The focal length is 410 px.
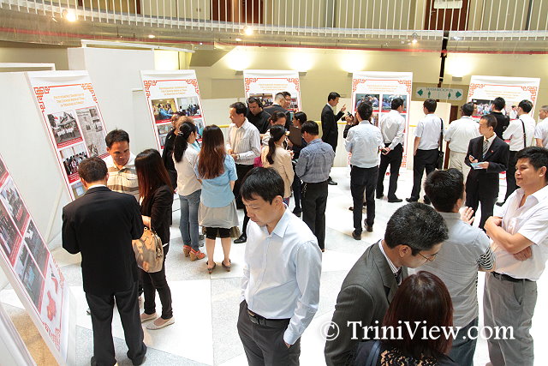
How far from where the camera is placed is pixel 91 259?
2.57 meters

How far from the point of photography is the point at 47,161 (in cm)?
491

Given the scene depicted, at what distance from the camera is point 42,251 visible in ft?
8.73

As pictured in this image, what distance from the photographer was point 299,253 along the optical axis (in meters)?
1.95

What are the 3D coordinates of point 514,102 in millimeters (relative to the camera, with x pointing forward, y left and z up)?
(7930, -4641, 1555)

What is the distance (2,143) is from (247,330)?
10.8 ft

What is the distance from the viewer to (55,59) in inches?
291

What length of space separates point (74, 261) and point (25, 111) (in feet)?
5.64

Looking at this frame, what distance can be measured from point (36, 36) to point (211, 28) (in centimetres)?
387

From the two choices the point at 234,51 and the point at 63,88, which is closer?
the point at 63,88

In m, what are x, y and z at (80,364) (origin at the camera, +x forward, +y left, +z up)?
(2.97, 1.40, -1.31)

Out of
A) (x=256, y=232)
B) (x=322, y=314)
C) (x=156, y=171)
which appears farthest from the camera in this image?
(x=322, y=314)

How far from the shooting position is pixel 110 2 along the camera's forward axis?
348 inches

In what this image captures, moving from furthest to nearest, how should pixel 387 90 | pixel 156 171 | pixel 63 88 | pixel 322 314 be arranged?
pixel 387 90 > pixel 63 88 > pixel 322 314 > pixel 156 171

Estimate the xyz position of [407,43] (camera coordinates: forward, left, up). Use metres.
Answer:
(9.58, -3.11, 3.26)

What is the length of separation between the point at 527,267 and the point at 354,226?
9.82ft

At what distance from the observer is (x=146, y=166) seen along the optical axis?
9.93ft

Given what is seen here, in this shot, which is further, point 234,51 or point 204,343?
point 234,51

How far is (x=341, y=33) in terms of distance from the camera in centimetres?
971

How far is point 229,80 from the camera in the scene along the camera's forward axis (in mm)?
10445

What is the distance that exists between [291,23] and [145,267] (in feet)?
28.4

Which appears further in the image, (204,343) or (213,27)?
(213,27)

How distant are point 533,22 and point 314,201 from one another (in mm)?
8632
